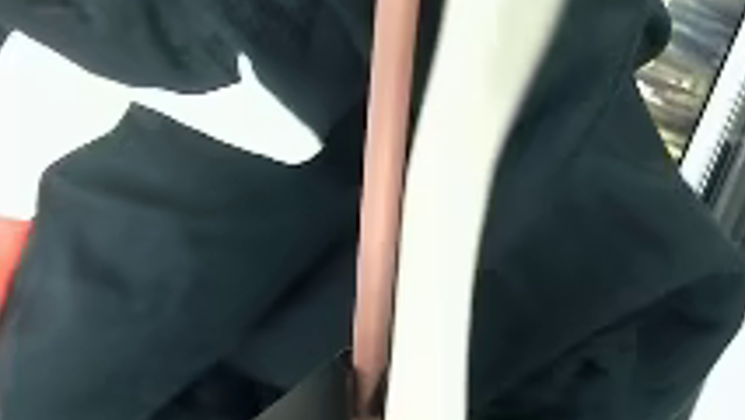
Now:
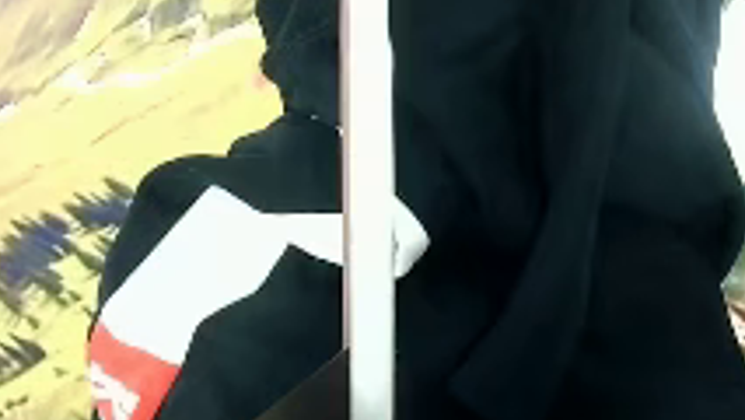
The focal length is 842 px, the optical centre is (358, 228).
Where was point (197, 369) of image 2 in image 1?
[52, 221]
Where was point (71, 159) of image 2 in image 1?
out of view
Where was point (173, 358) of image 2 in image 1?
[23, 214]
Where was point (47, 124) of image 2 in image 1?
out of view
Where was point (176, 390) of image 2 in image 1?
[32, 248]
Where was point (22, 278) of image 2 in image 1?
out of view
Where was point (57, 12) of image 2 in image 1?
out of view
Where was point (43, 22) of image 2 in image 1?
out of view
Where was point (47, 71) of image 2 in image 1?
out of view
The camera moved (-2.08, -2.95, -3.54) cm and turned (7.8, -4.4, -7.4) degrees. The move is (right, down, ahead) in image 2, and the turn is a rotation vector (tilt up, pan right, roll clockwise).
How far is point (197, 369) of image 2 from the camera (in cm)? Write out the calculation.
Match in image 1: (52, 221)
Lens distortion: small
Corrected for the turn = (52, 221) rotated by (-7.8, 4.4, 7.4) degrees = (118, 300)
Shift in x = 118 - 197 = -79 px
Pixels from centre = 118 - 358 = -240 px
Depth = (focal length * move right - pixels from centre * move ahead) / shift = (842 * (-2.08) - (-240) * (-3.54)) / (-79) = (-1751.36 - 849.6) / (-79) = -2600.96 / (-79) = 32.9 cm
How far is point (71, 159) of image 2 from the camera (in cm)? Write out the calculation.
Match in image 1: out of view, so can't triangulate
Estimated depth ≈ 41.4 cm
